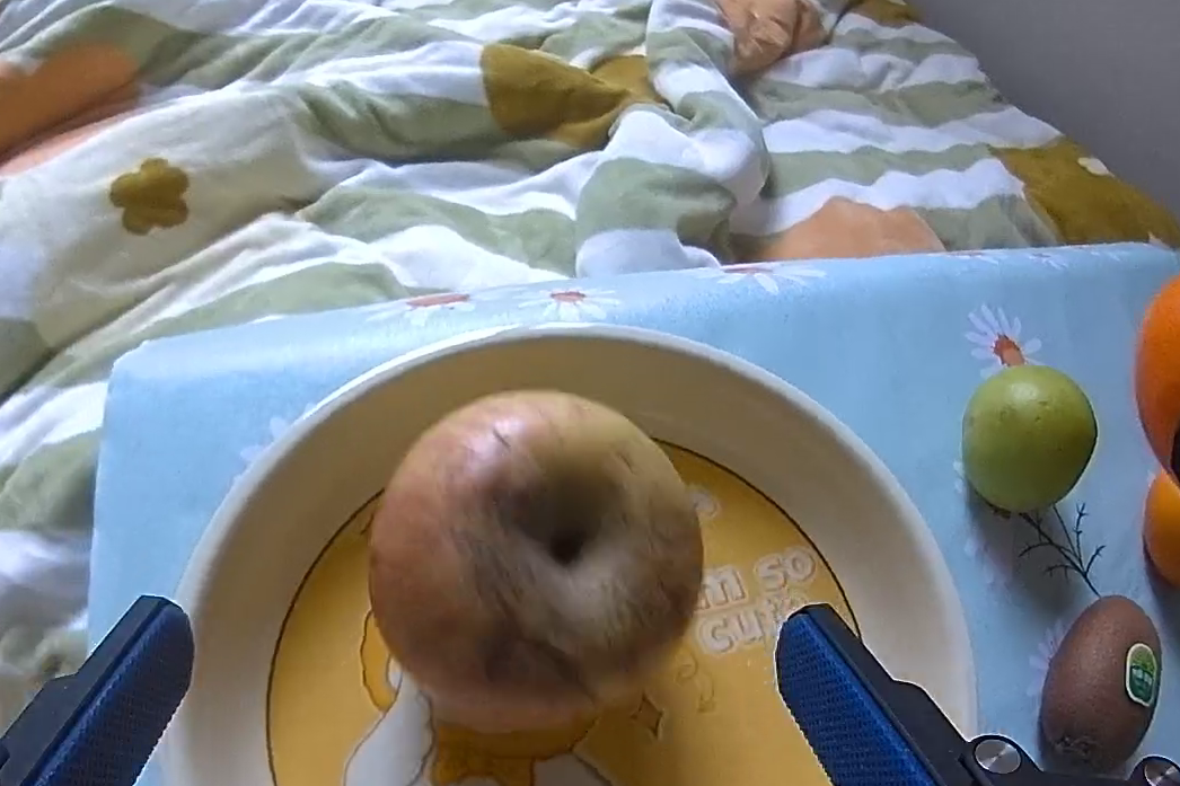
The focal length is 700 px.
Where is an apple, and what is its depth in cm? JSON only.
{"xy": [536, 557], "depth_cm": 12.5}
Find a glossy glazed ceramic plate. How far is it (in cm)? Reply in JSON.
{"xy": [866, 506], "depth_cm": 17.1}
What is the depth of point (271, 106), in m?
0.521
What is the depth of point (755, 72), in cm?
68.5
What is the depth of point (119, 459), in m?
0.203
